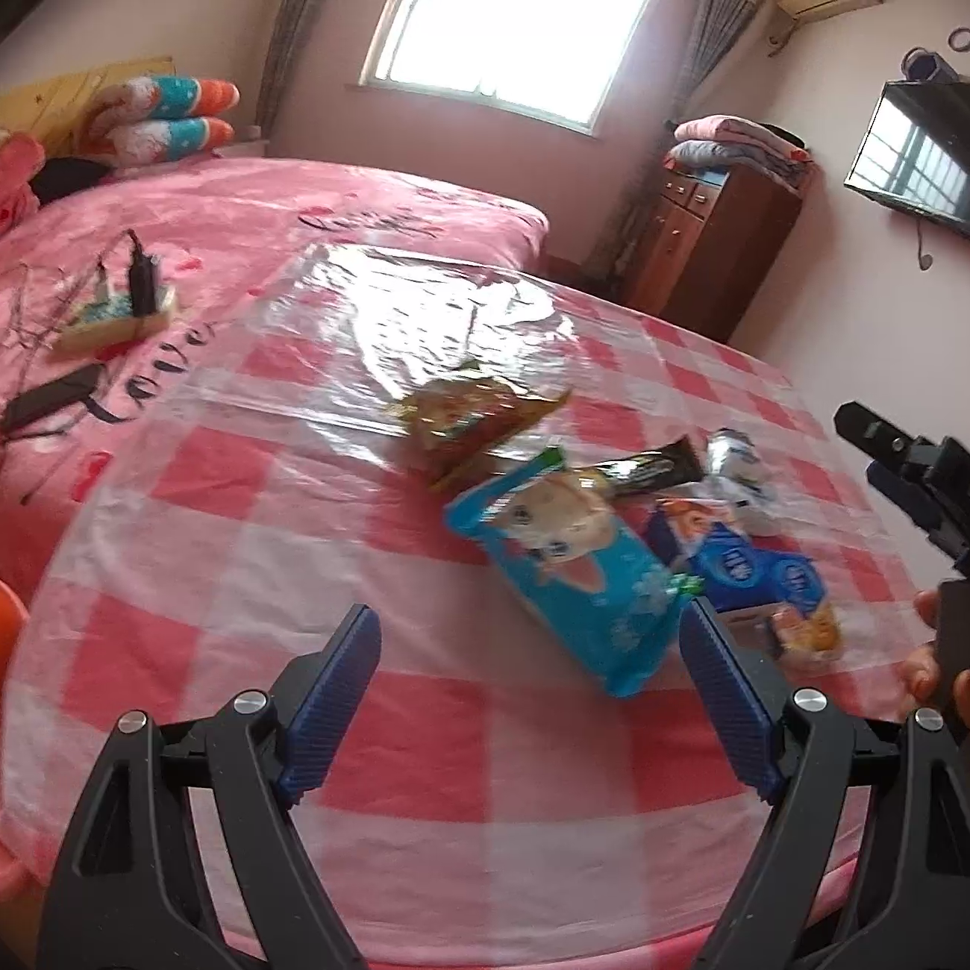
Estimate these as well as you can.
**i need the depth for the light-blue snack bag
Use centimeters. Tell me briefly.**
Looks like 18.9 cm.

**how long the light-blue snack bag in real life
Use centimeters. Tell me briefly.**
That's around 10.4 cm.

